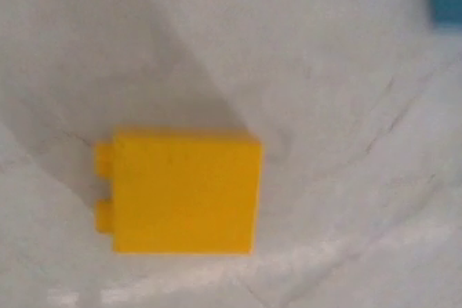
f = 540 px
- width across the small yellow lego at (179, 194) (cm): 4
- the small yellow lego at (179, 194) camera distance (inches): 6
